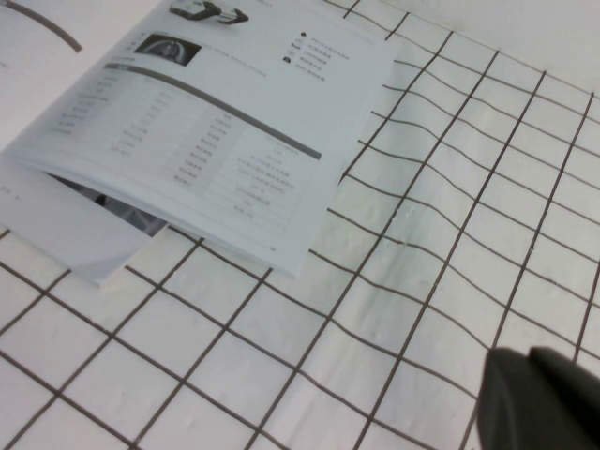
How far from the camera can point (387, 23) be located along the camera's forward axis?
1.842ft

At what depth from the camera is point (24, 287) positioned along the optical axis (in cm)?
32.9

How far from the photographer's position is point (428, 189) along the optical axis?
16.92 inches

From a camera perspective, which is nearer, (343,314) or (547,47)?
(343,314)

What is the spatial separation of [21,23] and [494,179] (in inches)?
14.97

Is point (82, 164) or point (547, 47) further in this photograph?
point (547, 47)

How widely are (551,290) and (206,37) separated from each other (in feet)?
1.079

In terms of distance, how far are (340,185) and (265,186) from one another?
2.31 inches

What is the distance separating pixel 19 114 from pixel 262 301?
21.7cm

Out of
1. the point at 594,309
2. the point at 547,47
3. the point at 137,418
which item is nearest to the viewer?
the point at 137,418

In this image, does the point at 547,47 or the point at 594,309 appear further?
the point at 547,47

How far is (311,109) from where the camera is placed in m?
0.458

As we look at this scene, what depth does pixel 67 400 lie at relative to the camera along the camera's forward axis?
296 mm

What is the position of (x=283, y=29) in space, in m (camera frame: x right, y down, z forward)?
(-0.013, -0.183, 0.504)

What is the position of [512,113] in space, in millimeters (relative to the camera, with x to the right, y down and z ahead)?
(190, -110, 509)

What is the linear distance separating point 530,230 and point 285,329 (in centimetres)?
20.9

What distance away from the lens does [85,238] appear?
0.353 metres

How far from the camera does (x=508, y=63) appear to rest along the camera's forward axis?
0.552 m

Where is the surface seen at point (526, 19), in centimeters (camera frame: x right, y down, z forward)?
(21.4, -20.4, 53.8)

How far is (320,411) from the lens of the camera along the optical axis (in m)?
0.315

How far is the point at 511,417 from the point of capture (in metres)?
0.096

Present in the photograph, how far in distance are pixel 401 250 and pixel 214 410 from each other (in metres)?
0.165

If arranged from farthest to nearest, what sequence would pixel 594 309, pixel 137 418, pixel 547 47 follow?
pixel 547 47, pixel 594 309, pixel 137 418
